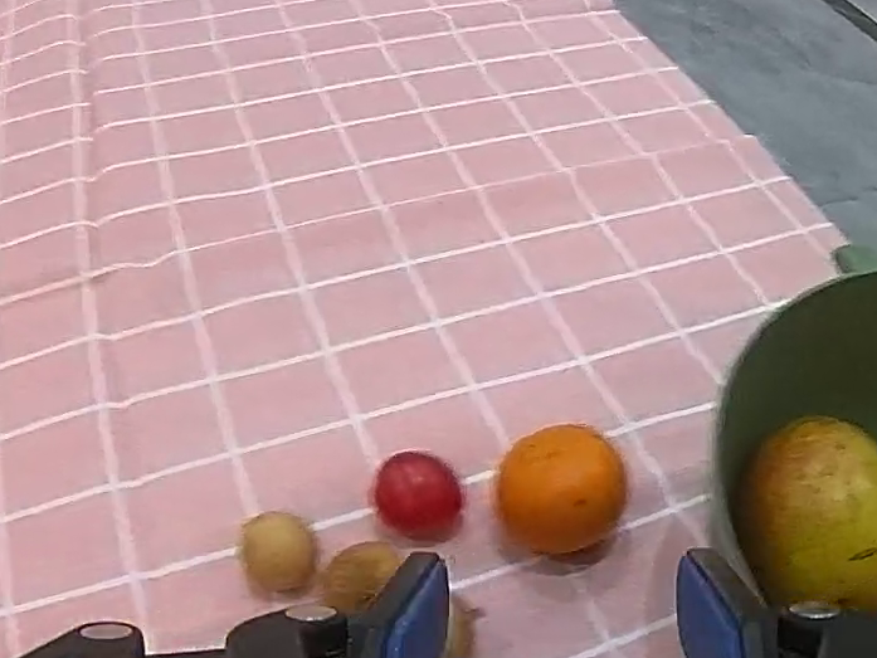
Prompt: Tell me which of the pink checked cloth and the red fruit seen at (419, 500) sits nearer to the lens.
Response: red fruit

Prompt: How far should the jaws open to grab the red fruit seen at (419, 500)? I need it in millimeters.
Response: 31

